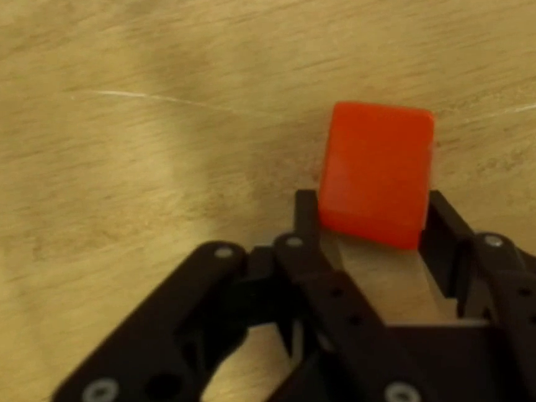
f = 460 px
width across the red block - 3.3 centimetres
